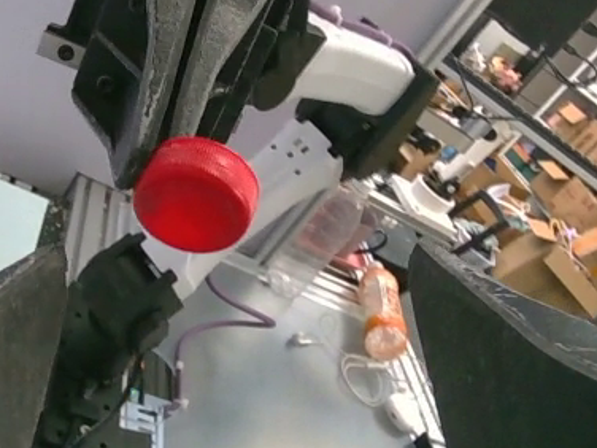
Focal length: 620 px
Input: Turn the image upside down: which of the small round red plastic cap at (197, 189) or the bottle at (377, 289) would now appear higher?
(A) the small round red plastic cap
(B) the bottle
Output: (B) the bottle
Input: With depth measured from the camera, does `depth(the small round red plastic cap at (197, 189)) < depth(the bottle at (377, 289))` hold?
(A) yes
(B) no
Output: (A) yes
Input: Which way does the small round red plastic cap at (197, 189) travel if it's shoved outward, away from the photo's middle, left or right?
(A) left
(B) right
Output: (A) left
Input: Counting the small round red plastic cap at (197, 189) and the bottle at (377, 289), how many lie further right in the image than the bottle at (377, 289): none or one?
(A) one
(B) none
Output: (B) none
